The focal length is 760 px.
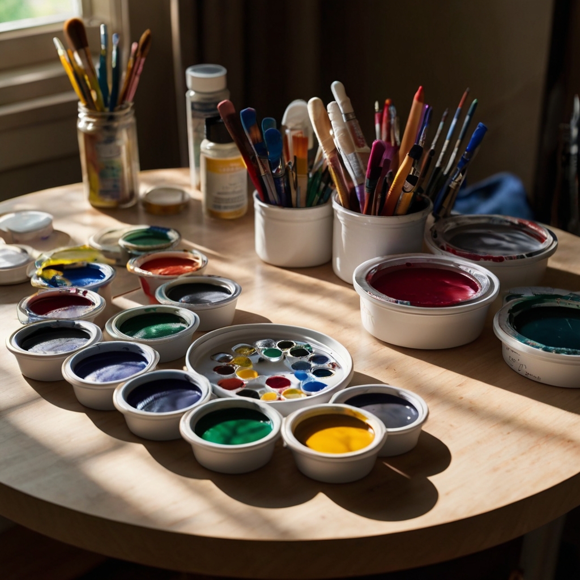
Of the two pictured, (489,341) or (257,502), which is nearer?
(257,502)

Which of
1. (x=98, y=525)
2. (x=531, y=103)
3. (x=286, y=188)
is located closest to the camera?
(x=98, y=525)

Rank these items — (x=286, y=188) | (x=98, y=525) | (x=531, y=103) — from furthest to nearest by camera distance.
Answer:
(x=531, y=103) > (x=286, y=188) > (x=98, y=525)

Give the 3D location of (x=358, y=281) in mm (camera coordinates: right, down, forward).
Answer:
(91, -12, 999)

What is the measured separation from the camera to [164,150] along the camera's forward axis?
85.0 inches

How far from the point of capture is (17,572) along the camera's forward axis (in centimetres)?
138

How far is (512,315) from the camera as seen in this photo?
0.96 meters

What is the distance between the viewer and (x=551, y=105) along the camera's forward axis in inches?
85.0

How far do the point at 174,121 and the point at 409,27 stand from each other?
851mm

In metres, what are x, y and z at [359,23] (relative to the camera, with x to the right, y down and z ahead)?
(0.21, -0.80, 2.27)

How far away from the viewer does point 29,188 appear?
192 cm

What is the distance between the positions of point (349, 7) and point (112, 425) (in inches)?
69.7

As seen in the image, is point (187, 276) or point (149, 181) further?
point (149, 181)

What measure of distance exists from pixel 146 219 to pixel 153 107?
832 mm

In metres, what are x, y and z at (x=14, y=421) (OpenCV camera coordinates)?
(-0.29, 0.14, 0.81)

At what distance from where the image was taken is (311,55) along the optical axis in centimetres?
210

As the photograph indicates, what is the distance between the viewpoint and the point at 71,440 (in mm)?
779

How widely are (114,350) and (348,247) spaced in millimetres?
393

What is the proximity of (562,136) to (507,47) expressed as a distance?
0.43 m

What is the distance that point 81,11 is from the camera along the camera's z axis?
6.57ft

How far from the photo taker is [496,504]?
2.27ft

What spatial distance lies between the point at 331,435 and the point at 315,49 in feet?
5.20

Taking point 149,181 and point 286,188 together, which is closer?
point 286,188
